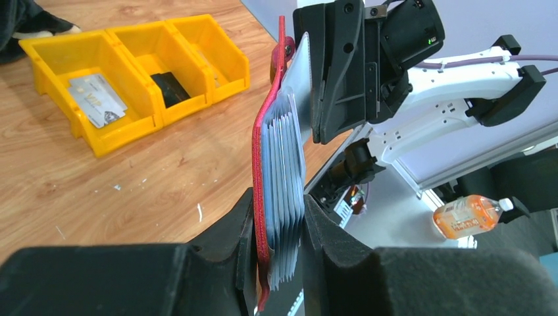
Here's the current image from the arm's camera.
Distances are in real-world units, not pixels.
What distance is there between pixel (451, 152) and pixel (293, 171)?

86.2 centimeters

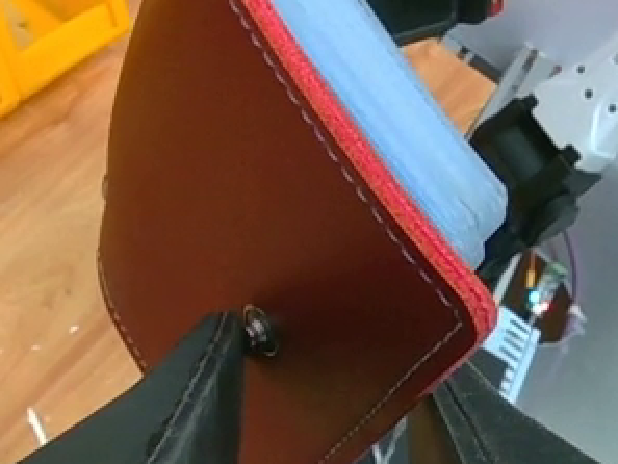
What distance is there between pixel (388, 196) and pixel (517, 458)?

4.4 centimeters

